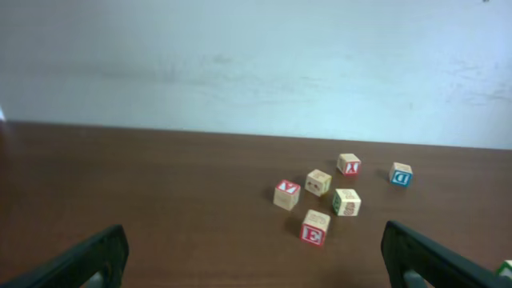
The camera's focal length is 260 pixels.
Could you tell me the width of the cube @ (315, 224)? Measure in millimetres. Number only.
31
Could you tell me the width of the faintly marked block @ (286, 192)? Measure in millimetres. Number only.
38
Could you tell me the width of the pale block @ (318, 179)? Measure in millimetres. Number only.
40
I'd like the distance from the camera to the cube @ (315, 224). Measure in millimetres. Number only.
330
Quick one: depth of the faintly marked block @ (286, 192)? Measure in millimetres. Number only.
385
